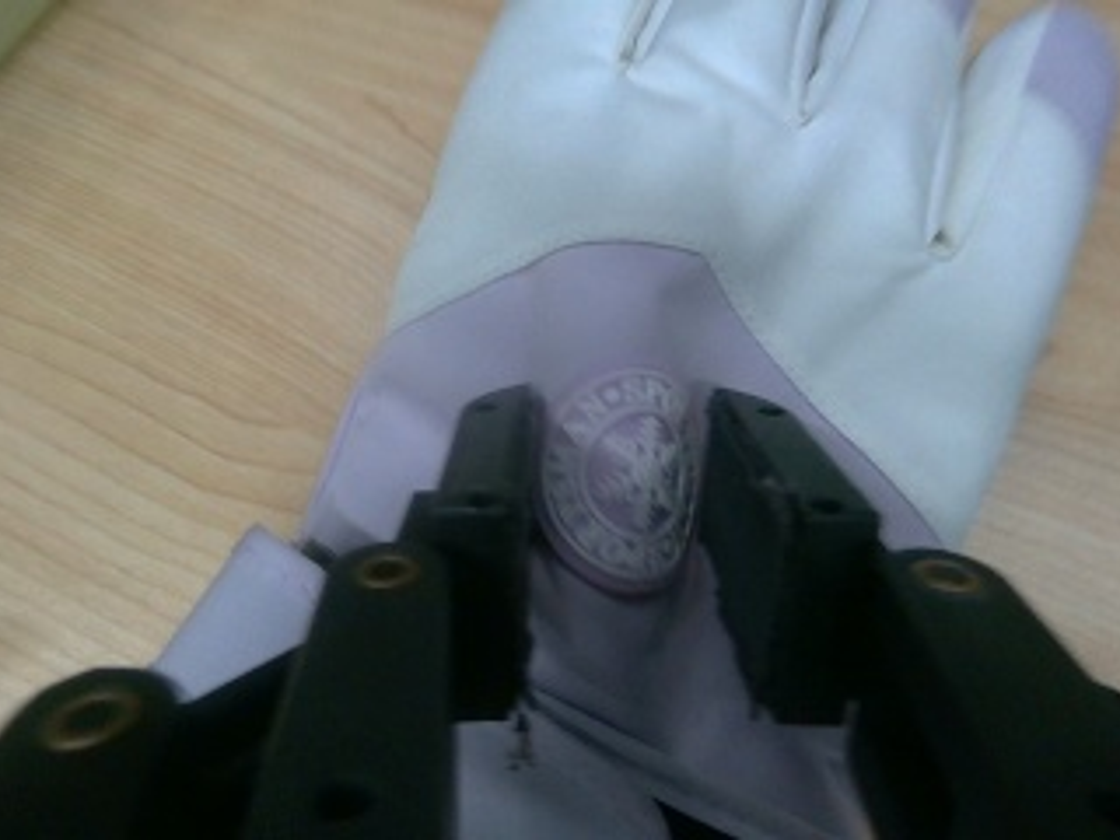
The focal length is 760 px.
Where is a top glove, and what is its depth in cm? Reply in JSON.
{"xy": [750, 180], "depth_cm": 14.3}
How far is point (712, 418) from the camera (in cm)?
10.6
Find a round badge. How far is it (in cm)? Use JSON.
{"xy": [617, 491], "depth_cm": 10.3}
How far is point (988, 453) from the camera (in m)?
0.136
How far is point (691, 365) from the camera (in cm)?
12.8
